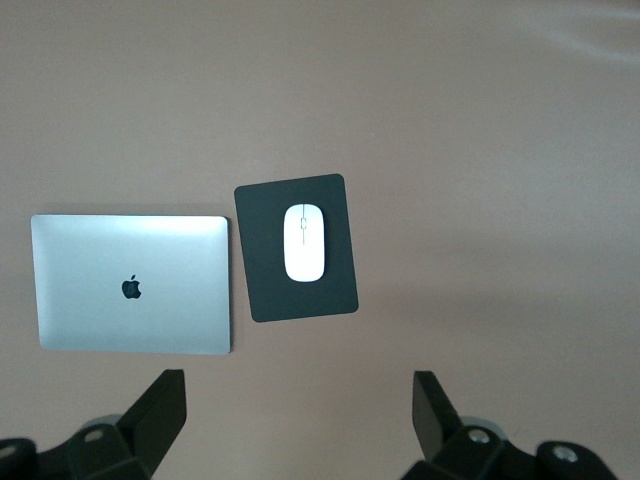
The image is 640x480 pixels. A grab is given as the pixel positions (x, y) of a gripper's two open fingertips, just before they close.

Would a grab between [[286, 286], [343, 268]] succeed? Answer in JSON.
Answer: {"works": false, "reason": "slips"}

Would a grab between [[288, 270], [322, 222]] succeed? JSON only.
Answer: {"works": false, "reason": "too_narrow"}

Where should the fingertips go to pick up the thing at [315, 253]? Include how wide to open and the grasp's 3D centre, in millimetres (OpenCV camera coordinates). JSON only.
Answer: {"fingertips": [[278, 241], [330, 242]], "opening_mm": 77, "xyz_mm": [-27, -4, 574]}

